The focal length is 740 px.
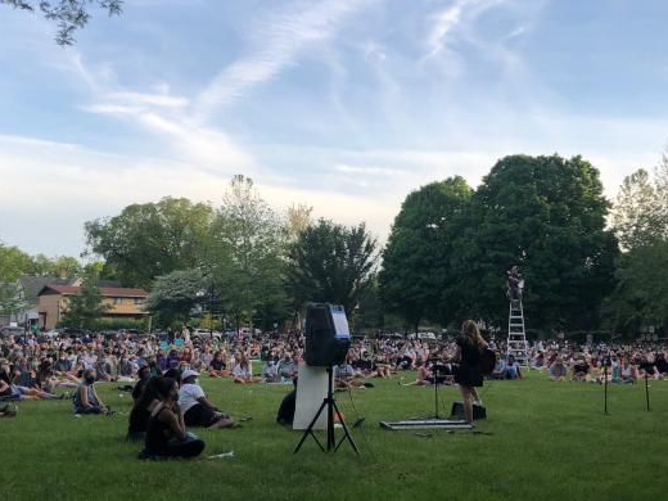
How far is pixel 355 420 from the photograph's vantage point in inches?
512

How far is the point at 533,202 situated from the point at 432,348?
1706 cm

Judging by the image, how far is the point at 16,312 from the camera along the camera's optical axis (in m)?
76.0

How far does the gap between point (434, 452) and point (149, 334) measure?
147ft

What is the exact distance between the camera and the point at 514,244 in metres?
51.1

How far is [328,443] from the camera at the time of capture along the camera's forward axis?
9.80m

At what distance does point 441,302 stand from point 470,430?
44.0 m

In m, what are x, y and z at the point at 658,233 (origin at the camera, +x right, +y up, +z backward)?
(21.40, 1.13, -49.94)

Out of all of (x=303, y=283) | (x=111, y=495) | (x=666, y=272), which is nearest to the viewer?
(x=111, y=495)

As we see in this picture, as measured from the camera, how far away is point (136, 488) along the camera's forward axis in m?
7.45

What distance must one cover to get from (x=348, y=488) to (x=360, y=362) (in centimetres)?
1995

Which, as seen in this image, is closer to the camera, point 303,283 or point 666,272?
point 666,272

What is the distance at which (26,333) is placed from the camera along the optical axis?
51650mm

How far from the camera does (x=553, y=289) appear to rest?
165 feet

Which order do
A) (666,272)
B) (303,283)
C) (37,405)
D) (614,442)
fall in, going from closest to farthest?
(614,442), (37,405), (666,272), (303,283)

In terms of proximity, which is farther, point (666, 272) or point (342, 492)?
point (666, 272)

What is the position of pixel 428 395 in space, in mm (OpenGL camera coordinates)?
(2409, -3708, -19111)

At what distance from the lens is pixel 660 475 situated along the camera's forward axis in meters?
8.72

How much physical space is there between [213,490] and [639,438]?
7.19 meters

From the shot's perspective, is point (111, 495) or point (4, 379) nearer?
point (111, 495)

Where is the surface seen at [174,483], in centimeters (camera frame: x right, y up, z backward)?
(-168, -245, -772)

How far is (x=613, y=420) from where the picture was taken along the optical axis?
45.1 ft

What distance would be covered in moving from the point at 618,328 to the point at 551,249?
10171 millimetres
